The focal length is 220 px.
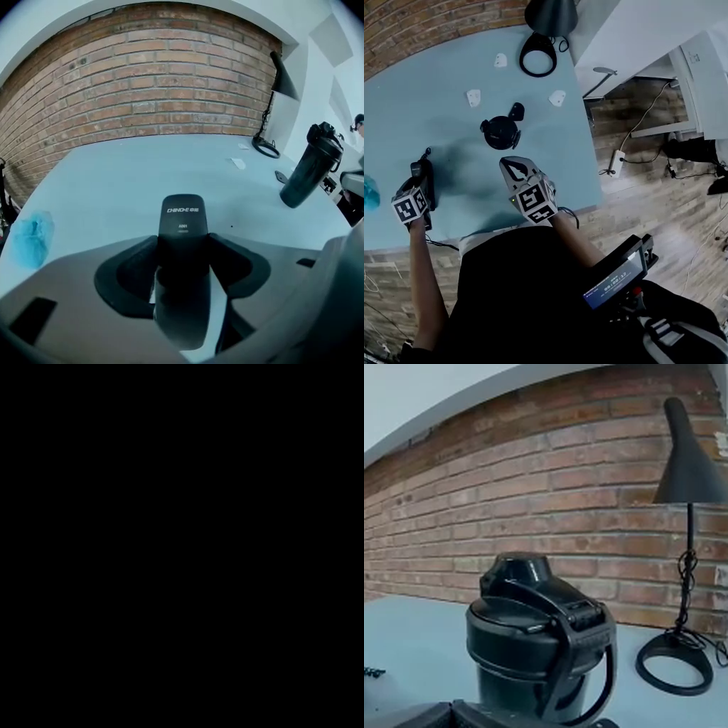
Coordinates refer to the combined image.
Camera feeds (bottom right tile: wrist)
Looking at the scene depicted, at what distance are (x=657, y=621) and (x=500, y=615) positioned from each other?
58.2cm

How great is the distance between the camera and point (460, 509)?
73.1 centimetres

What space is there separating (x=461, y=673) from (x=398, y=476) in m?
0.90

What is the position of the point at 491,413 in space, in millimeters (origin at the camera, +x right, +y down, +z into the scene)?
(-143, -435, 678)

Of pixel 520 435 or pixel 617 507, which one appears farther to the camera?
pixel 520 435

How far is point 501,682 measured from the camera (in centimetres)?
10.8

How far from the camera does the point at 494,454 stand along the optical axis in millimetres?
685

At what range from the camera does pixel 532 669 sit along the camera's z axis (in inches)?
3.81

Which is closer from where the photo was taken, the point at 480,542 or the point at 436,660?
the point at 436,660

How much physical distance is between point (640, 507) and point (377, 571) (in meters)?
1.15

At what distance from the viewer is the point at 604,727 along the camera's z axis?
23.1 cm

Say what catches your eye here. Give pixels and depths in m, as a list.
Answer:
- black bottle (539, 634): 0.100 m

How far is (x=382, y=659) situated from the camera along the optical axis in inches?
12.23

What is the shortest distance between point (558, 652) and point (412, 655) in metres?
0.41

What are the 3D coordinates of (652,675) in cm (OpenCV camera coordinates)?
(19.4, 20.1, 34.3)

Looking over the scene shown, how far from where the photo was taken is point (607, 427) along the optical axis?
0.60 meters

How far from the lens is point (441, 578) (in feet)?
2.52
